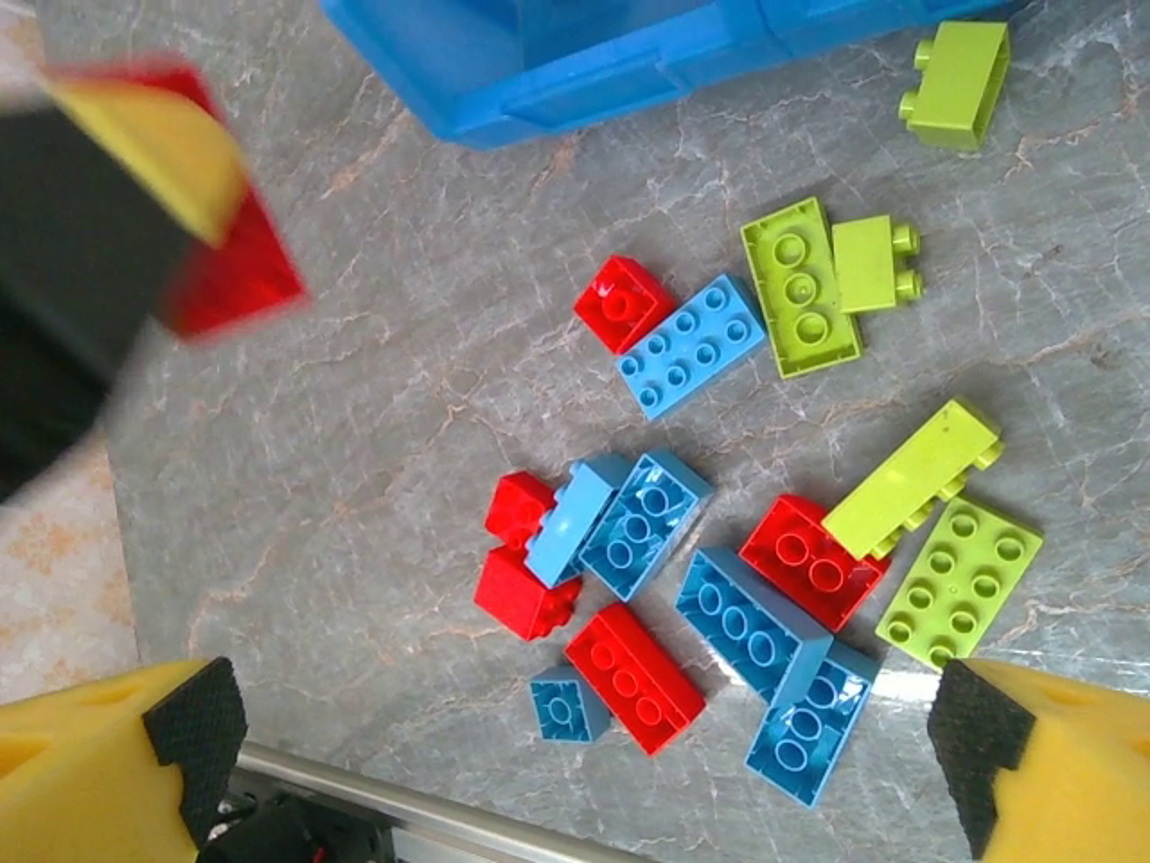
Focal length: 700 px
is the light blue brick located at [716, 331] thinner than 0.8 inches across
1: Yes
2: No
2
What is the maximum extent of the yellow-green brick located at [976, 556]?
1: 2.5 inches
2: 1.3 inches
1
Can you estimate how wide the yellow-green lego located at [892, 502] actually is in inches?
0.8 inches
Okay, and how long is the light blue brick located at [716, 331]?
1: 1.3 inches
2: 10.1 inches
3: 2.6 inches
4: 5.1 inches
3
